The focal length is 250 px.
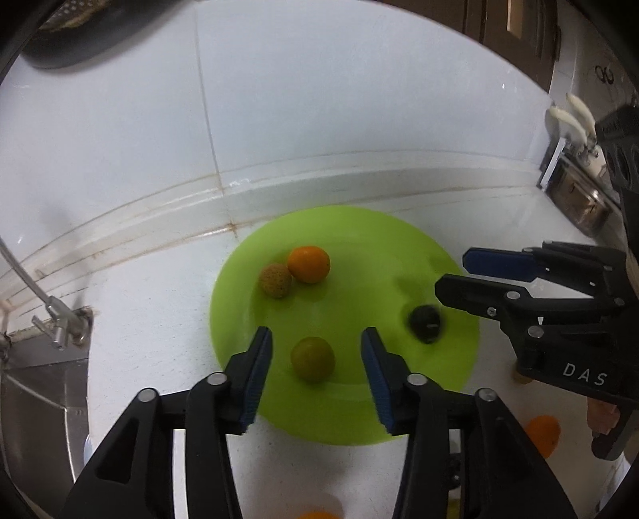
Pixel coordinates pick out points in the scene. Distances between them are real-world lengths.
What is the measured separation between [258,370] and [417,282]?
0.167 m

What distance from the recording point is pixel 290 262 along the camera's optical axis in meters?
0.197

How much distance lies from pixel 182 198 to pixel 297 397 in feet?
0.717

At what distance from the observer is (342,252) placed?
0.232m

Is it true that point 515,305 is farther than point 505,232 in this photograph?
No

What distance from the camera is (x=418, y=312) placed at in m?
0.166

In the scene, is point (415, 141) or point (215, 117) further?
point (415, 141)

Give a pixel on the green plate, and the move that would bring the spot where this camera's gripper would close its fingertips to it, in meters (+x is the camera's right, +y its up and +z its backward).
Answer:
(360,423), offset (0.027, -0.060, 0.002)

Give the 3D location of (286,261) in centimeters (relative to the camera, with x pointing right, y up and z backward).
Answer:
(-2.7, 0.8, -21.8)

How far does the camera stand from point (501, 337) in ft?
0.583

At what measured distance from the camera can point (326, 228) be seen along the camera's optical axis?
9.48 inches

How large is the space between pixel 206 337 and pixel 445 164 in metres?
0.366

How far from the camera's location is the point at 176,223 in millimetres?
231

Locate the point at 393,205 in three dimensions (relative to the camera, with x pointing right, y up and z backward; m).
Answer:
(0.098, 0.084, -0.296)

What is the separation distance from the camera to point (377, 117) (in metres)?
0.229

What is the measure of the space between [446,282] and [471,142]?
1.038 ft

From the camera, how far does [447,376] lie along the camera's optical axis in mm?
146

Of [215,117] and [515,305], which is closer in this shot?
[515,305]
